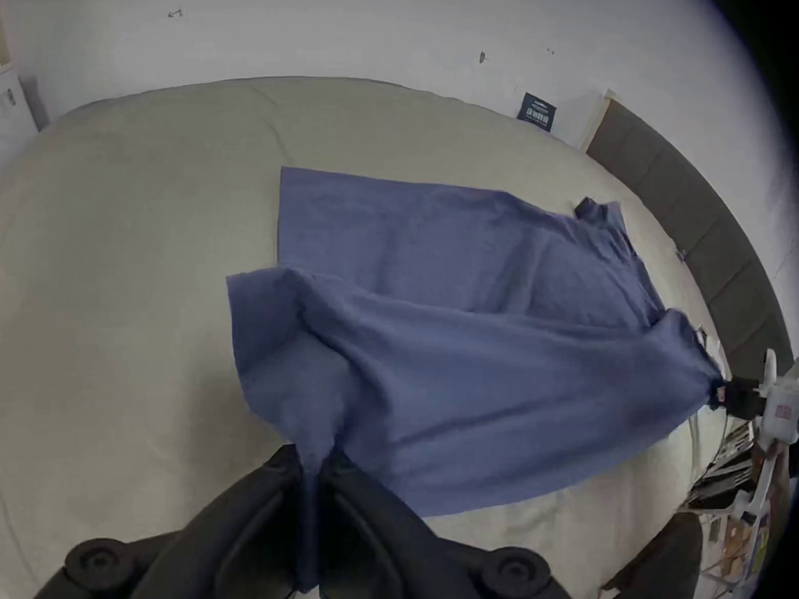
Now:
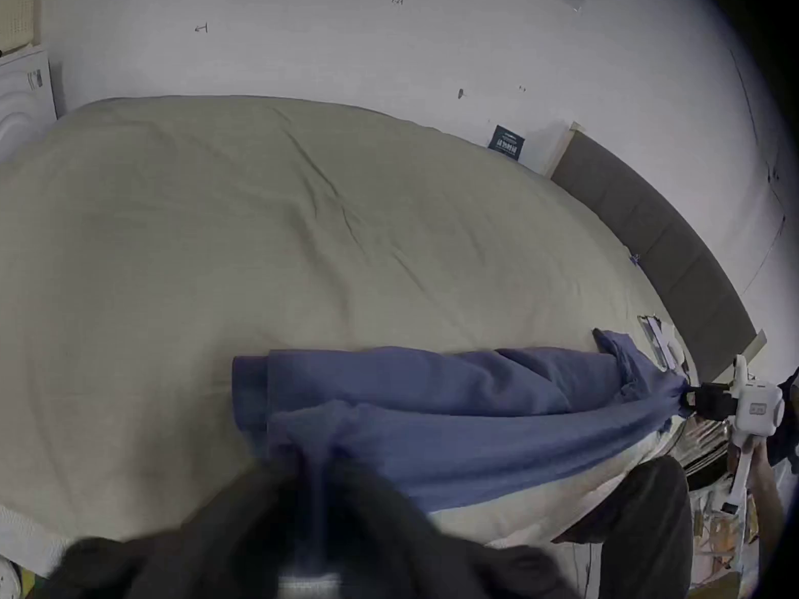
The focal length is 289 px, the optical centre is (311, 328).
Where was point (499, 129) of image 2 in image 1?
[529, 97]
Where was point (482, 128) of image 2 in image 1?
[508, 97]
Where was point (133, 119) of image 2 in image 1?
[105, 129]
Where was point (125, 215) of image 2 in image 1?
[68, 288]
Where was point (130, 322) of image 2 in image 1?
[77, 453]
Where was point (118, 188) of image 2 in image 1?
[67, 242]
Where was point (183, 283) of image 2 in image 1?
[123, 402]
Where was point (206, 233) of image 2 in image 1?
[149, 316]
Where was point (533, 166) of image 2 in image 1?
[566, 138]
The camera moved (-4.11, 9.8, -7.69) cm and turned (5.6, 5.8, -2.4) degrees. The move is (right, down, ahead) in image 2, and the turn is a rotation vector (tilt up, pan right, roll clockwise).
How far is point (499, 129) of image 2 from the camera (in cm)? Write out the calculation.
In image 1: (529, 97)
Lens distortion: too large to triangulate
Depth by eye ≈ 87.1 cm
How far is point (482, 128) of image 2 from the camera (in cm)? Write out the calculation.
In image 1: (508, 97)
Lens distortion: too large to triangulate
Depth by eye ≈ 88.5 cm
